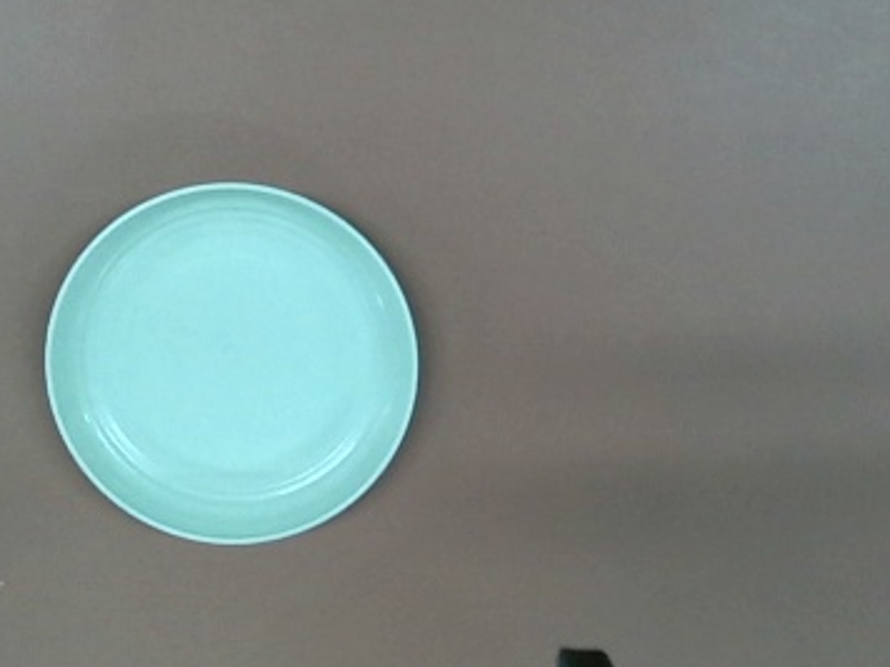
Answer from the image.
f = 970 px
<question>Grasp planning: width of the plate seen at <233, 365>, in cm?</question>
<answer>It's about 19.8 cm across.</answer>
